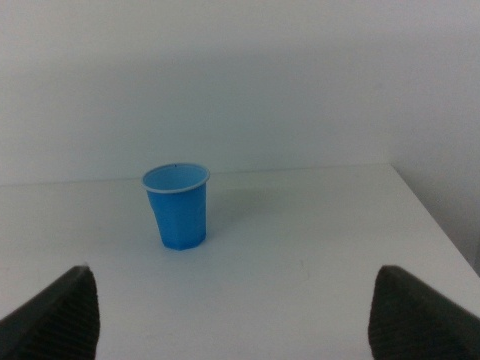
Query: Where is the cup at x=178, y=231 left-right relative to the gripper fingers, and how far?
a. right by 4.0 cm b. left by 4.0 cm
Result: b
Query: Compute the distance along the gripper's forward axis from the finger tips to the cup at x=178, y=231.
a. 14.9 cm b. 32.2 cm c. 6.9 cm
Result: b
